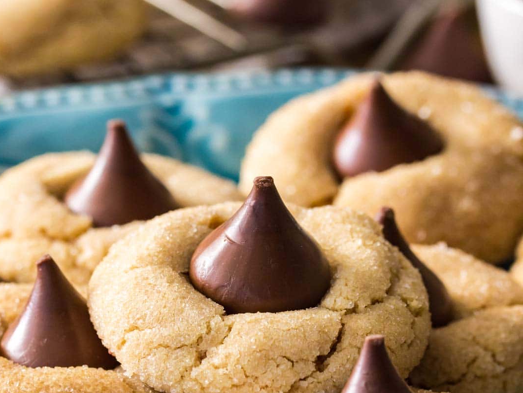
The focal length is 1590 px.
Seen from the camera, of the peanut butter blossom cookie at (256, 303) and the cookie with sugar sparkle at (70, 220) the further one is the cookie with sugar sparkle.
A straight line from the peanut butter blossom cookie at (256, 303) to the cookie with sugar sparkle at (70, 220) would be 5.8 cm long.
